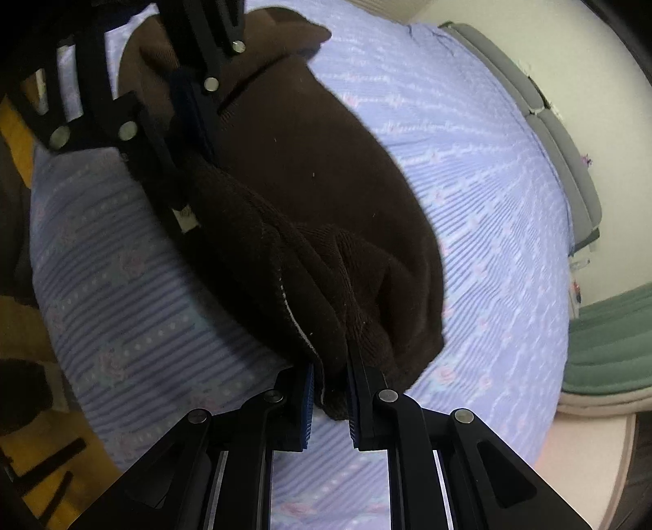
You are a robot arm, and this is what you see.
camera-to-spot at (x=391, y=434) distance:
6.1 centimetres
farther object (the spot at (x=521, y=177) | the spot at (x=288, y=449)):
the spot at (x=521, y=177)
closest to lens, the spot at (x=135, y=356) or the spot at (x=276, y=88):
the spot at (x=135, y=356)
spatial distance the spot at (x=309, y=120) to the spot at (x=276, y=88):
4.4 centimetres
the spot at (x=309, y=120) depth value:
17.5 centimetres
